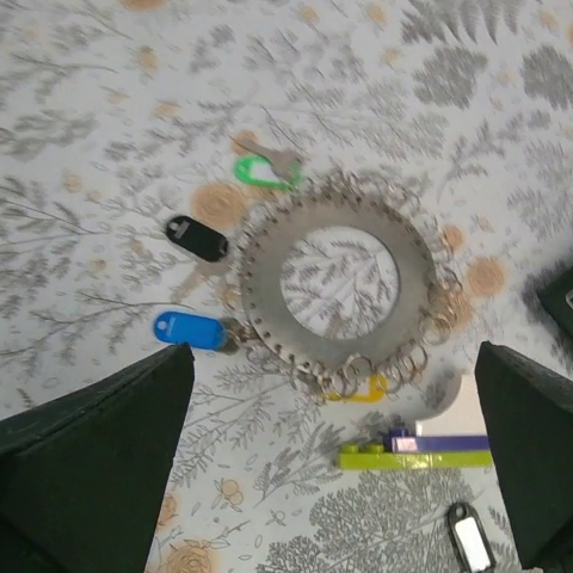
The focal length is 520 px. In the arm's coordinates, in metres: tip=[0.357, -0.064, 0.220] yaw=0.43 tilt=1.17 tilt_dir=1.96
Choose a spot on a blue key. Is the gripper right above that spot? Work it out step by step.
Blue key: at (179, 328)
Spot straight below the gripper: (307, 409)
Offset right in the image ≈ -0.089 m
Offset up in the image ≈ 0.052 m
Image right, in the arm's axes = (cos(yaw), sin(yaw)) = (cos(0.43), sin(0.43)) = (0.909, 0.417)
Image up, in the arm's axes = (-sin(yaw), cos(yaw)) = (-0.417, 0.909)
Move = offset right × image right + offset up × image up = -0.089 × (0.909, 0.417) + 0.052 × (-0.417, 0.909) = (-0.103, 0.010) m
New position = tip + move = (0.357, -0.064) + (-0.103, 0.010) = (0.254, -0.054) m
Length of the move = √((-0.103)² + 0.010²) = 0.103 m
Lined up (within 0.02 m)? 0.103 ≥ 0.02, so no
